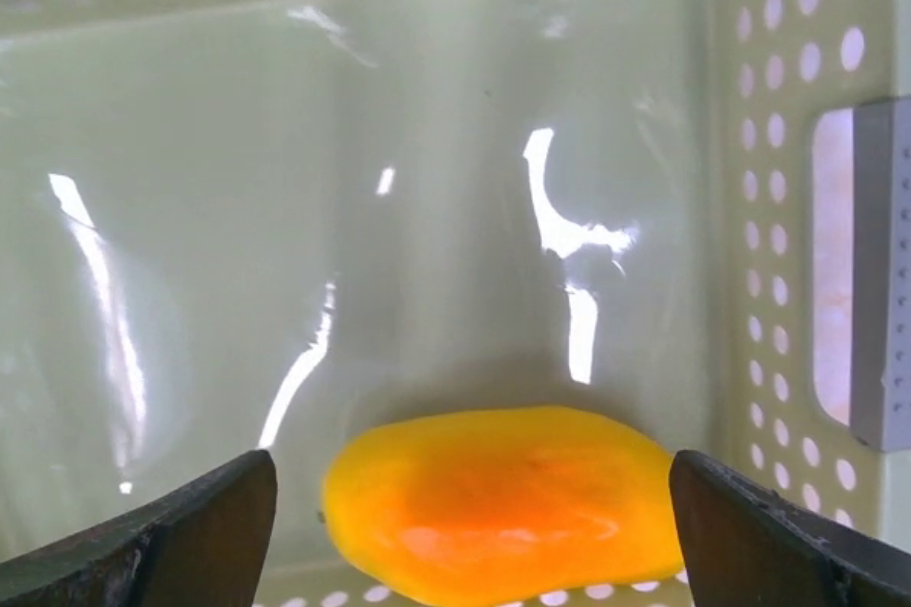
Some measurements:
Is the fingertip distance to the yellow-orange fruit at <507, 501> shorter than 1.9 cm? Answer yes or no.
no

